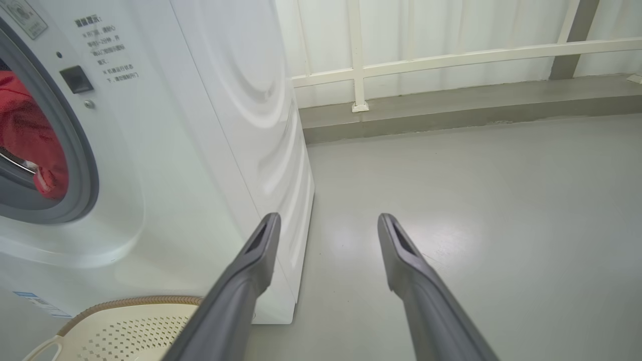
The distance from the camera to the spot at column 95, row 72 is 0.183 metres.
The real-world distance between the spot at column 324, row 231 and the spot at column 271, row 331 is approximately 0.248 metres.
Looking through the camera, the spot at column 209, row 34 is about 0.241 metres away.
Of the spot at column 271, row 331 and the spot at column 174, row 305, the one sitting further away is the spot at column 271, row 331.
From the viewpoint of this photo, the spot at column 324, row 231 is 0.620 metres away.
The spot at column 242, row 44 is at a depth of 0.315 metres.
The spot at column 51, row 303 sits 0.466 metres from the camera.
